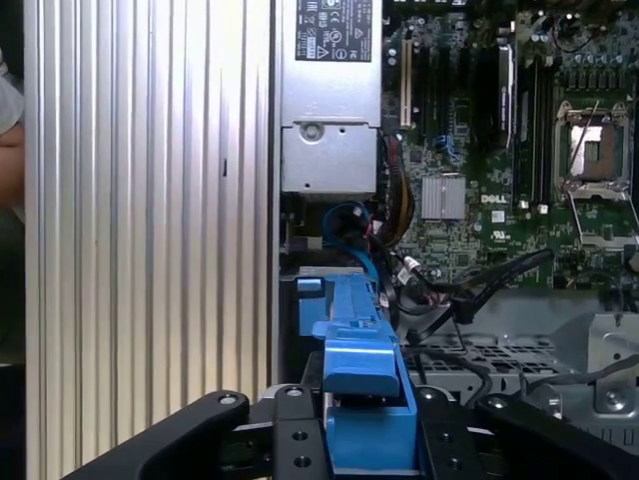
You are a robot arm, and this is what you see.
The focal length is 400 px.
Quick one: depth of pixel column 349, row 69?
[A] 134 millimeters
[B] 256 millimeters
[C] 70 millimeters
[B] 256 millimeters
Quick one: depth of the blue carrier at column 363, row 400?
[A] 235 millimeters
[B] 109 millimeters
[B] 109 millimeters
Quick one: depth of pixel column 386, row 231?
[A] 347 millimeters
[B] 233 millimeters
[A] 347 millimeters
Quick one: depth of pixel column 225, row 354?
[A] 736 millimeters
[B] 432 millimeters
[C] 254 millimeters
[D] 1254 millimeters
[B] 432 millimeters
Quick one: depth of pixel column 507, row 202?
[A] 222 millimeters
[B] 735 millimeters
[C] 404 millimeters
[C] 404 millimeters
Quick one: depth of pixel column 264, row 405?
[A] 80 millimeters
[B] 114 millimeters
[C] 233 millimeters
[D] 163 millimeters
[B] 114 millimeters
